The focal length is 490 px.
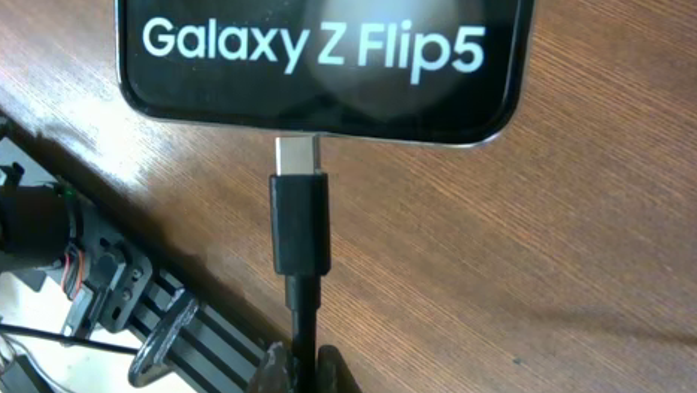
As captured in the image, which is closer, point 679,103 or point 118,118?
point 679,103

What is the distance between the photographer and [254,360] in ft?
1.087

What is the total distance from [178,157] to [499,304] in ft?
0.825

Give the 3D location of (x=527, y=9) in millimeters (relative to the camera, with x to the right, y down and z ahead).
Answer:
(25, -27, 71)

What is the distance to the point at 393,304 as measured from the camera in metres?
0.322

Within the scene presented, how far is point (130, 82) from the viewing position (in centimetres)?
8.4

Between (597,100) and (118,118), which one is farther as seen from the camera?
(118,118)

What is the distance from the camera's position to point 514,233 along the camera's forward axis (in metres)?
0.302

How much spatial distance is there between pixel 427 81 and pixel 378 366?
0.926ft

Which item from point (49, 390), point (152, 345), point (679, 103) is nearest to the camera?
point (679, 103)

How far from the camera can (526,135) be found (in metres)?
0.300

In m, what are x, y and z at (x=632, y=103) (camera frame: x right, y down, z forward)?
(0.159, -0.052, 0.284)

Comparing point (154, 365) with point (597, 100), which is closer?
point (597, 100)

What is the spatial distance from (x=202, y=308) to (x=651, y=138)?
0.302 m

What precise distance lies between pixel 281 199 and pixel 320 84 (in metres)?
0.022

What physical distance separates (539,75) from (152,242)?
11.77 inches

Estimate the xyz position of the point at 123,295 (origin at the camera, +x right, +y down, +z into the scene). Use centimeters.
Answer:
(-16.6, 7.3, 34.5)

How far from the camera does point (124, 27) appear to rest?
82 millimetres

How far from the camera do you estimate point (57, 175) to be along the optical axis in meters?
0.367

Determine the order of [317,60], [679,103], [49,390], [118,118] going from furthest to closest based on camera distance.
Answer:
[49,390] → [118,118] → [679,103] → [317,60]

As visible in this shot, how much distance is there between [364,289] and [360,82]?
0.865 ft

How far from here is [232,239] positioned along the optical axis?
0.355 meters

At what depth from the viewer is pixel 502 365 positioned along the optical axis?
30.4 cm
